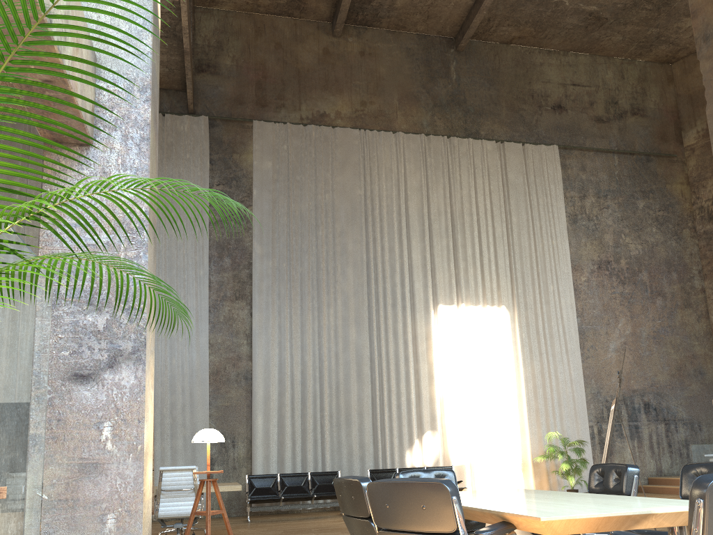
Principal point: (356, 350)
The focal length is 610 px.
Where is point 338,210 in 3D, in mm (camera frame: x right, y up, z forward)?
(-404, 3171, 13910)

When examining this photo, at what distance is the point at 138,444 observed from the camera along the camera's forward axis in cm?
413

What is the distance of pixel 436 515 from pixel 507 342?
38.2 feet

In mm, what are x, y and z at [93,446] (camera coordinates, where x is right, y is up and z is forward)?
(-1744, -636, 4061)

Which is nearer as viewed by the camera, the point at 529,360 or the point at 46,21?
the point at 46,21

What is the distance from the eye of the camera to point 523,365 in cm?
1411

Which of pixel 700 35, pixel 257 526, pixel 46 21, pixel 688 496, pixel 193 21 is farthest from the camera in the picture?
pixel 193 21

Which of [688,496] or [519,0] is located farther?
[519,0]

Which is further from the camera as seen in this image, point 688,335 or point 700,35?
point 688,335

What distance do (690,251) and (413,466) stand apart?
31.4 ft

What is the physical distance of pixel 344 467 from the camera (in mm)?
12841

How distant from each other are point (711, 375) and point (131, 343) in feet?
50.7

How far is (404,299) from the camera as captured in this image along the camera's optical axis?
13.8 m

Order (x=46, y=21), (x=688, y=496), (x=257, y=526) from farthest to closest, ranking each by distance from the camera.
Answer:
1. (x=257, y=526)
2. (x=688, y=496)
3. (x=46, y=21)

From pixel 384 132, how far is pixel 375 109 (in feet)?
2.42

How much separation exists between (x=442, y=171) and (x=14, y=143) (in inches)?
368

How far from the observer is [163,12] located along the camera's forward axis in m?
11.4

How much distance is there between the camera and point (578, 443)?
46.5 feet

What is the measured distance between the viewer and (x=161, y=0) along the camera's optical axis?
1110 centimetres

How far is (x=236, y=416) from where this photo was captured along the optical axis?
12716 mm

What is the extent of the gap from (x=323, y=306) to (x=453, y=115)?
6112 millimetres

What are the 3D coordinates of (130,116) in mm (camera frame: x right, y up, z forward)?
(-1674, 1730, 4534)

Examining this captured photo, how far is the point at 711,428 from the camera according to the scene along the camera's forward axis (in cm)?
1523
